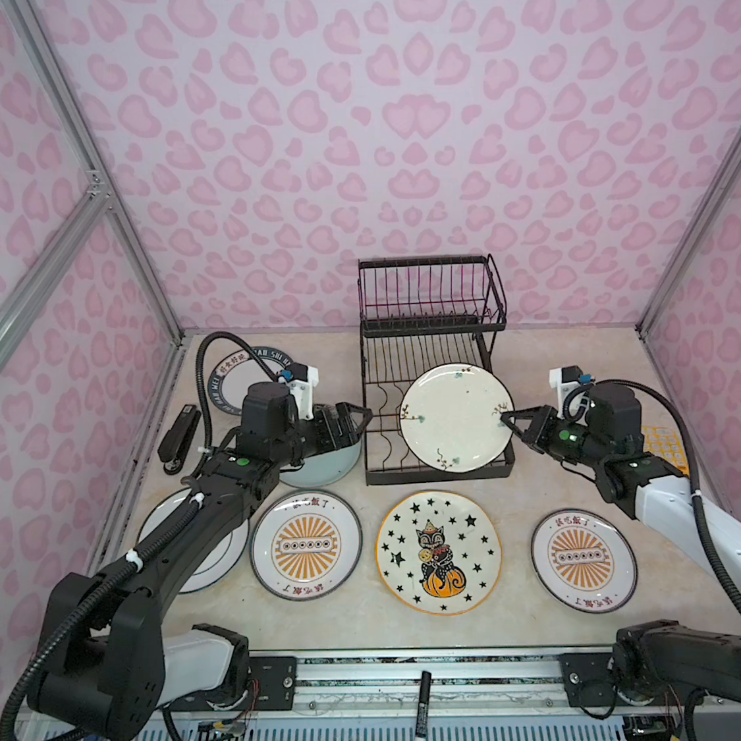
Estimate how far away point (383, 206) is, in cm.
102.1
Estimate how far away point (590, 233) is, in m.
1.069
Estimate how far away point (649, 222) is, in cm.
104.6
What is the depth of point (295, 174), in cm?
96.7
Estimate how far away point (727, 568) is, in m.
0.482
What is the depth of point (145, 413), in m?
1.136
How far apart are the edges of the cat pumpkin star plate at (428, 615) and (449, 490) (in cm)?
21.8
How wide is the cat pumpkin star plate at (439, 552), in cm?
22.1
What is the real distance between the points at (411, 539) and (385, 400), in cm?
29.8
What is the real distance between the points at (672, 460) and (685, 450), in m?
0.380
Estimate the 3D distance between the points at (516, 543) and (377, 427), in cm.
34.6
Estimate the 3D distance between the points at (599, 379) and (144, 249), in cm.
95.2
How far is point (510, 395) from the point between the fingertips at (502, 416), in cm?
3.9
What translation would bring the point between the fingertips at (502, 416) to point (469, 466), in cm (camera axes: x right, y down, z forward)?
-6.1, 7.9, -2.7
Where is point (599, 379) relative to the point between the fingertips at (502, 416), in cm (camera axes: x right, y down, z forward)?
13.4, -6.5, -7.2
